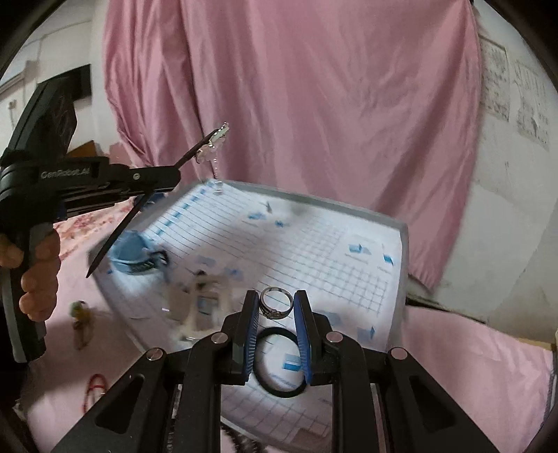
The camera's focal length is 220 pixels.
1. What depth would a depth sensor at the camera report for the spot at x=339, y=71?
about 41.9 centimeters
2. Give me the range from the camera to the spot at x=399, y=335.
about 12.0 centimeters
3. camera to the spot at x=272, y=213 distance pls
about 30.0 centimeters
